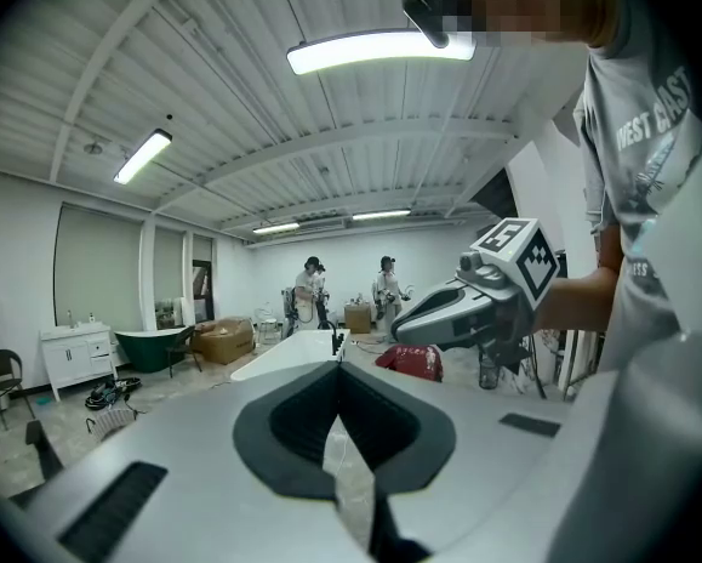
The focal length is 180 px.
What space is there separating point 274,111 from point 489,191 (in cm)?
368.6

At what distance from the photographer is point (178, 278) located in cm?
302.2

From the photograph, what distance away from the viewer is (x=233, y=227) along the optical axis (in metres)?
3.750

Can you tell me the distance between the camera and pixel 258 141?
1649 millimetres

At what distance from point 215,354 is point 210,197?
109.92 inches

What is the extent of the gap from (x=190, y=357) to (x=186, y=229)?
270.5 centimetres

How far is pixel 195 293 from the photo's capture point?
3630mm

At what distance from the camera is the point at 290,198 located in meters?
3.271

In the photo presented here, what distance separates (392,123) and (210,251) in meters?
4.826

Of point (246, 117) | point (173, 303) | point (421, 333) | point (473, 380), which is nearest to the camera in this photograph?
point (421, 333)

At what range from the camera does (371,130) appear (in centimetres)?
161.1

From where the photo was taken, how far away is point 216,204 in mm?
2914

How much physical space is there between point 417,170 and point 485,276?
10.479ft

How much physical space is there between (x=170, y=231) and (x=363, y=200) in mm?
4112

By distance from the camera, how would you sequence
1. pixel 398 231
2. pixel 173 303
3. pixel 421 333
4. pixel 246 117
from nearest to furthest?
pixel 421 333 → pixel 246 117 → pixel 173 303 → pixel 398 231

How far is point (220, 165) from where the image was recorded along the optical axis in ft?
6.159

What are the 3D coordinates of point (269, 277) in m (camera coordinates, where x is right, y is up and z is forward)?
(-2.350, 0.116, 5.000)

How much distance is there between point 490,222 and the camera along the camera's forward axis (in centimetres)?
430.5

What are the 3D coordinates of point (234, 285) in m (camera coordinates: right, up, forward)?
(-3.237, -0.136, 4.542)

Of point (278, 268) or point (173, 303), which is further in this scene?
point (278, 268)

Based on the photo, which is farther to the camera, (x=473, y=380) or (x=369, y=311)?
(x=369, y=311)

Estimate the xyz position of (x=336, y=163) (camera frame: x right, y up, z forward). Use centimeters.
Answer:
(-19.0, 170.9, 235.2)
